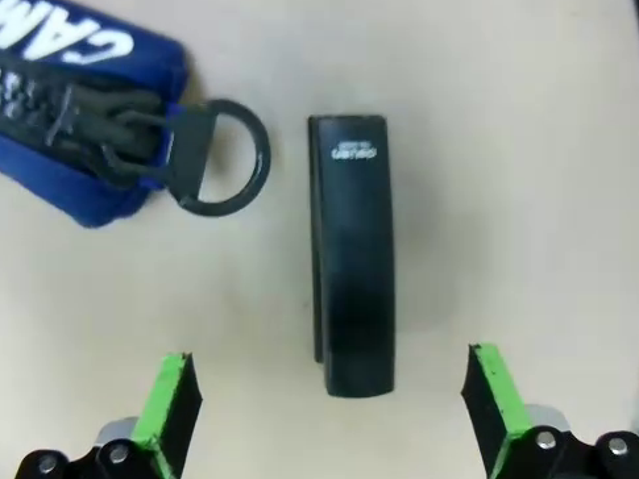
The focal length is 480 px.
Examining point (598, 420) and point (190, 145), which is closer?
point (190, 145)

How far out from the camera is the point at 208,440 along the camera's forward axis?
0.245 metres

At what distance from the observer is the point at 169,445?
0.106m

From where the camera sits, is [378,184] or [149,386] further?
[149,386]

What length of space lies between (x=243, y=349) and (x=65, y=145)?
140mm

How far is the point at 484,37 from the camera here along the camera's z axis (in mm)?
210

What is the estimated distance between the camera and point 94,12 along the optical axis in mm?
190

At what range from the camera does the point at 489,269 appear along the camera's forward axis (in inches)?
9.21

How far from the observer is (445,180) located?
0.223 m

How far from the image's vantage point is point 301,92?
0.210 metres

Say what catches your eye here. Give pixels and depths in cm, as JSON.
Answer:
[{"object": "stapler", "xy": [355, 249], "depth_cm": 18.0}, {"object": "navy pouch", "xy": [15, 58], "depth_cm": 11.9}]

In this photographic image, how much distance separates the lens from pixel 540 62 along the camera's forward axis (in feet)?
0.702

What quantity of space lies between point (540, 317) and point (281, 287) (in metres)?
0.142

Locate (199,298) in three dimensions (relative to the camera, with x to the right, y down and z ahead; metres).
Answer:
(-0.058, 0.029, 0.227)

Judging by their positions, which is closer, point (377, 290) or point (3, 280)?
point (377, 290)

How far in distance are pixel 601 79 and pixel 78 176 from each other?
25.1 cm

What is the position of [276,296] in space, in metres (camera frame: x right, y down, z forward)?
(-0.021, 0.028, 0.229)

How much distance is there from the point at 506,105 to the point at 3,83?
0.699 feet
